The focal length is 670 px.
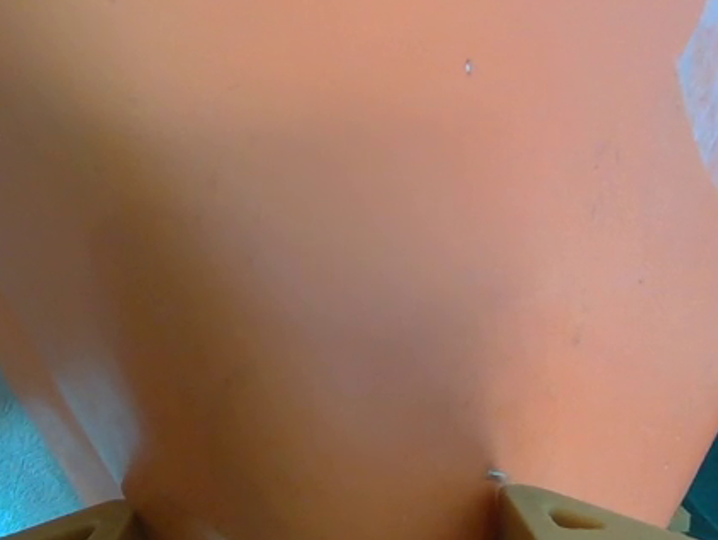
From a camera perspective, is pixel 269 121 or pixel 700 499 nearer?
pixel 269 121

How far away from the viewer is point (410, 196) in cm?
7.7

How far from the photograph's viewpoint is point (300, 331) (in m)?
0.067

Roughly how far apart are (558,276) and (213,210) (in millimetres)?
61

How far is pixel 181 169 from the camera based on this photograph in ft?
0.198

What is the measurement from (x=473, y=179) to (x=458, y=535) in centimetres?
4.6

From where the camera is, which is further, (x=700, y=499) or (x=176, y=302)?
(x=700, y=499)

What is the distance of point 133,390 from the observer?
0.223 feet

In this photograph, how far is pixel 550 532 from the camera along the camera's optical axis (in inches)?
3.05

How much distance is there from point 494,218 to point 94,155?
5.2cm

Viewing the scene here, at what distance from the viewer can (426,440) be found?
0.080 m

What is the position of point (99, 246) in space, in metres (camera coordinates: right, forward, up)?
(-0.025, 0.062, 0.002)

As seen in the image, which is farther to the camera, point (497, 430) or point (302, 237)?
point (497, 430)

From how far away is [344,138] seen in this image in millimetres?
70

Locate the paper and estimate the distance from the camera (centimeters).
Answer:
(317,217), 6.8 centimeters

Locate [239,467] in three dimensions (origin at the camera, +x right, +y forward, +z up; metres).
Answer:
(-0.013, 0.068, -0.021)

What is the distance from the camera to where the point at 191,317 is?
6.3cm

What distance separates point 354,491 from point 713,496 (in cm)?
15.3
